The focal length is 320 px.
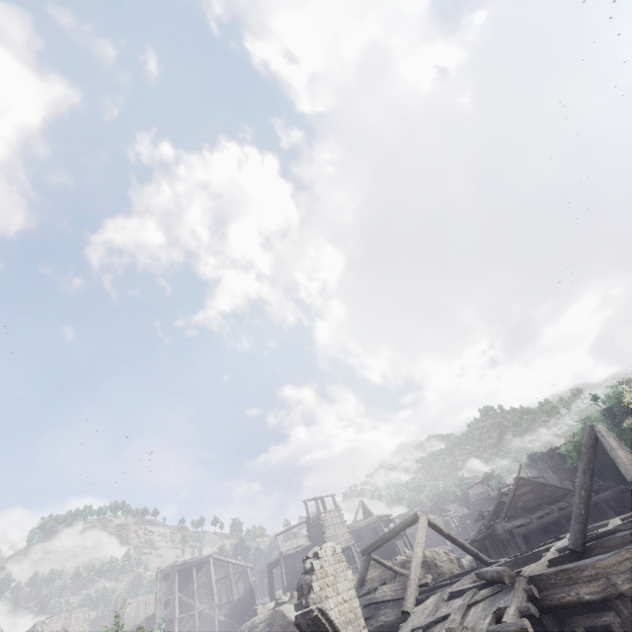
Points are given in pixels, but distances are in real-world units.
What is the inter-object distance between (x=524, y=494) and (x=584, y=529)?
28291mm

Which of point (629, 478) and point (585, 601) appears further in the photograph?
point (629, 478)

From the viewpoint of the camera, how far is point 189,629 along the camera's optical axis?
40.6m

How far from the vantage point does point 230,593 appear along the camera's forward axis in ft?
144

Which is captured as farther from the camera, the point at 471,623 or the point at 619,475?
the point at 619,475

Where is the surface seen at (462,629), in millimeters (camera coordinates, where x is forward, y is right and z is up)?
(8289, 3847, -8224)

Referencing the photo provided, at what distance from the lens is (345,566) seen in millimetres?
13109

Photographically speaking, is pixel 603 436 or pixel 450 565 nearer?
pixel 603 436

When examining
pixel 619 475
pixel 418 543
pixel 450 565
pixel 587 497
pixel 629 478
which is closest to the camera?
pixel 629 478

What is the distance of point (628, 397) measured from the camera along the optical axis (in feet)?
67.9

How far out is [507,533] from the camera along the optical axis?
31.6 meters

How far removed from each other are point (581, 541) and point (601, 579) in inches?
101

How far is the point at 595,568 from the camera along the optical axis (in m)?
8.88

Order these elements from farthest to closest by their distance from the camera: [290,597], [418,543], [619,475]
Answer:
[619,475], [290,597], [418,543]

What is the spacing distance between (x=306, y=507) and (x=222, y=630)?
2038cm

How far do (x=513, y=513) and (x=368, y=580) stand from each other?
24.1 metres

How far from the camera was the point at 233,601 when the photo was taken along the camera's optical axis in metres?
43.3

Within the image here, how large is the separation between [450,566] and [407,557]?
4.57 metres

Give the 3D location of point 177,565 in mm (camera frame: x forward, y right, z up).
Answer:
(42969, -18866, -33905)

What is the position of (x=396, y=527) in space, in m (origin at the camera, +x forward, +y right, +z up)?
(17.55, 4.47, -11.76)

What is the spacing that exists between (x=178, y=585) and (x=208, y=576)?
3.98m

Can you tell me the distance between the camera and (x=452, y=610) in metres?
10.0

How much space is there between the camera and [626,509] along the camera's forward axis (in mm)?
30875
